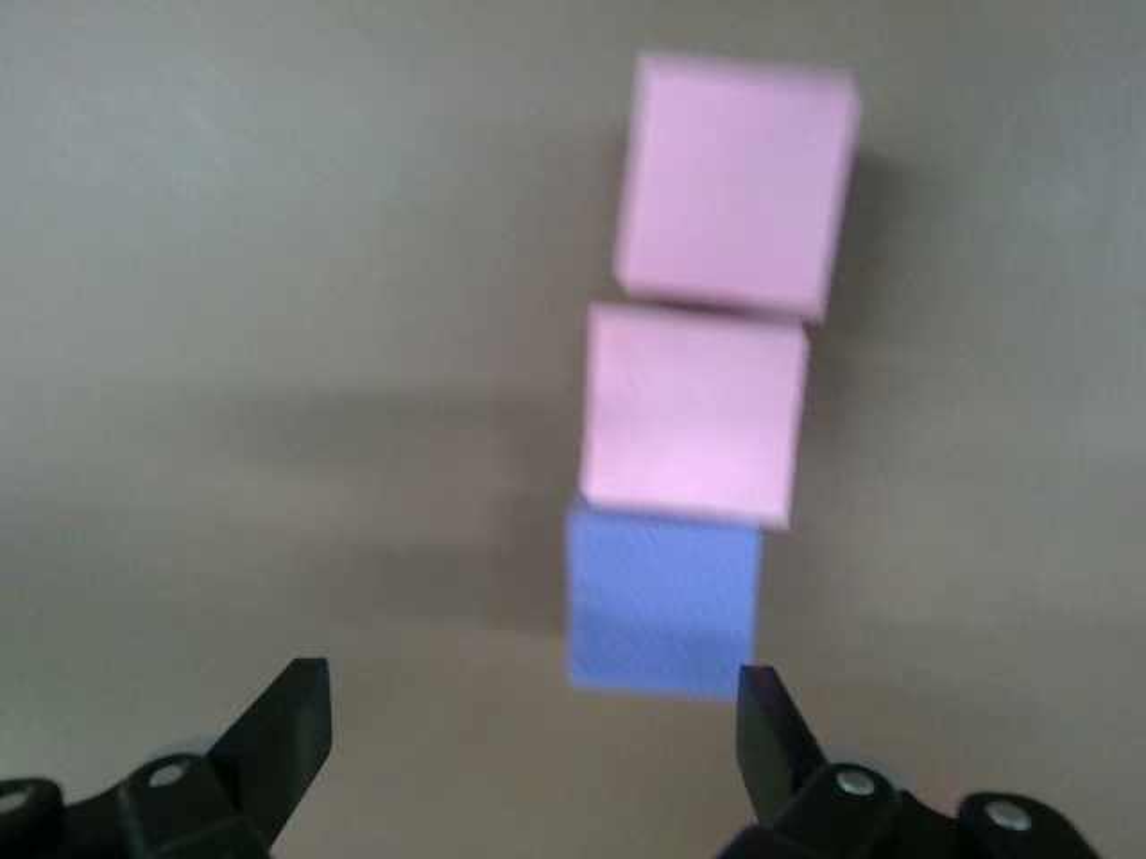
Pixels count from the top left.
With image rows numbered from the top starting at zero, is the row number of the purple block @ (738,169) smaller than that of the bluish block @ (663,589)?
yes
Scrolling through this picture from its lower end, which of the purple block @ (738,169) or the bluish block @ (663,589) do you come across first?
the bluish block
